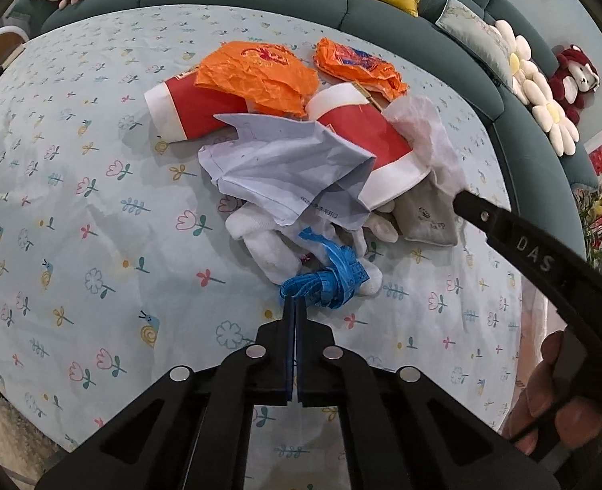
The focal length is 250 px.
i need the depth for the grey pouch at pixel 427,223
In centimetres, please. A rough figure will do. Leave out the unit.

18

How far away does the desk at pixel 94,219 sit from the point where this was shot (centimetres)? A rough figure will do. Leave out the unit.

12

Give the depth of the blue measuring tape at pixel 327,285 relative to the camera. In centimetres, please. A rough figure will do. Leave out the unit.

13

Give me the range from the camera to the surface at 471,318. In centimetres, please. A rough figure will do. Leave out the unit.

18

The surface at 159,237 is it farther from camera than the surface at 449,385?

no

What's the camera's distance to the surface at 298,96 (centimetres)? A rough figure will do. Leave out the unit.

14

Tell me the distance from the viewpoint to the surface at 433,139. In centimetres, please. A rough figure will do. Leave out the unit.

14

